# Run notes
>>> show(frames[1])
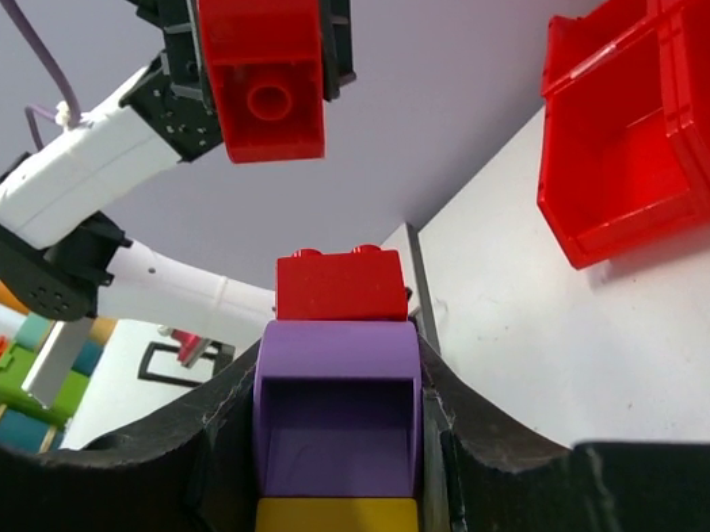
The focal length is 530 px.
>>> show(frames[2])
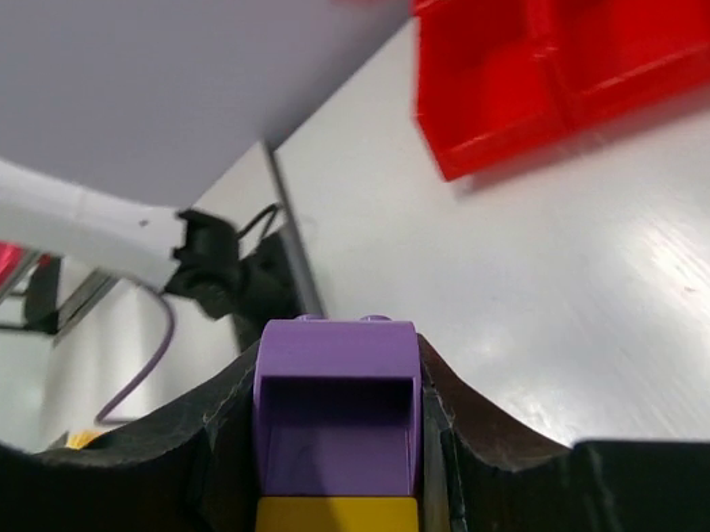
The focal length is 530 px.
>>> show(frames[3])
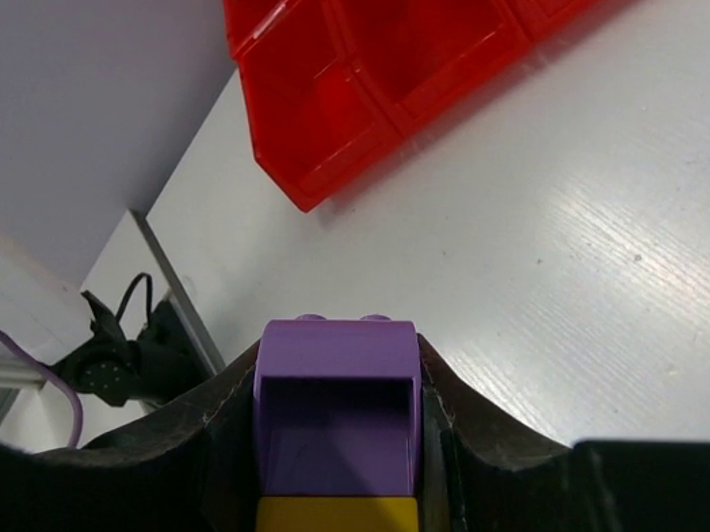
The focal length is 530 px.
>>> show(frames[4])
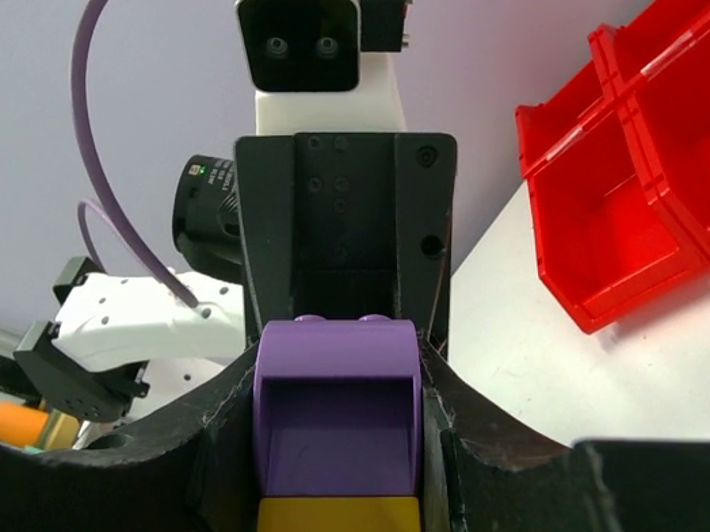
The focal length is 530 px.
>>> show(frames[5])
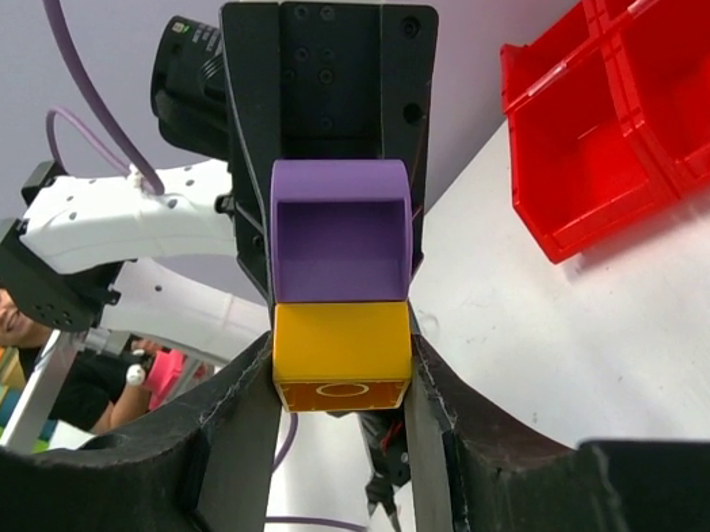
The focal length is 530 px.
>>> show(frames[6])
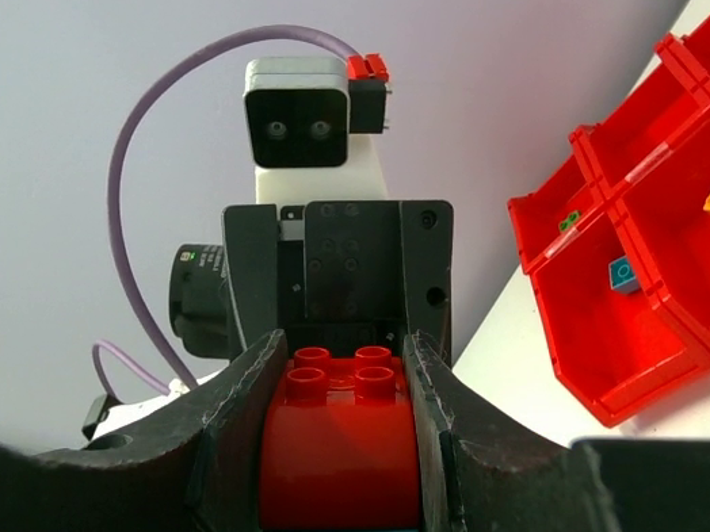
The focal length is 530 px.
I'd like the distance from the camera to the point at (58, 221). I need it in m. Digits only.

0.684

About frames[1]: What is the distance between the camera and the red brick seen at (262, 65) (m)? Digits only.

0.154

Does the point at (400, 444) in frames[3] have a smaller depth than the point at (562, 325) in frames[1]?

yes

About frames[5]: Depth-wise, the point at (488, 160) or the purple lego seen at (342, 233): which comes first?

purple lego seen at (342, 233)

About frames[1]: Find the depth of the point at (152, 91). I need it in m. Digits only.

0.347

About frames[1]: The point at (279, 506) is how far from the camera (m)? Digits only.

0.098

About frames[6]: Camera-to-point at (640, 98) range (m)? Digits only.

0.598

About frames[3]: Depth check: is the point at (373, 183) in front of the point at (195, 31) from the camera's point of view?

yes

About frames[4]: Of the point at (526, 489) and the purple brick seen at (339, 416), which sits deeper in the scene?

purple brick seen at (339, 416)

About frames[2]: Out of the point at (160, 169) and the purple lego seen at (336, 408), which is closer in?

purple lego seen at (336, 408)

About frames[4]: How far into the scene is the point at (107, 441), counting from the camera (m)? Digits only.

0.074

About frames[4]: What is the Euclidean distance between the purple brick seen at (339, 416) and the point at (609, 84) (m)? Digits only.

0.501

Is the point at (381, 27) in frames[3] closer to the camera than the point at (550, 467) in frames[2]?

no

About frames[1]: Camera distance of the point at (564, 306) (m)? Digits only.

0.472

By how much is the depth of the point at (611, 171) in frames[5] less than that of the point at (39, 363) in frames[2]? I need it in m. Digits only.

1.966

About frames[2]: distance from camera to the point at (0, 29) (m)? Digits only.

0.610

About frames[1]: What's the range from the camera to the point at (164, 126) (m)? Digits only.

0.367

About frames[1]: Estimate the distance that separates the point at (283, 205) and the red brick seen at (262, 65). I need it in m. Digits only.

0.649

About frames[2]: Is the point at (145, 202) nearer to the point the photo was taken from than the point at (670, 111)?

no

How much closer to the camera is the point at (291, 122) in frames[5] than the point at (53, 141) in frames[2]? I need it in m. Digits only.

0.515

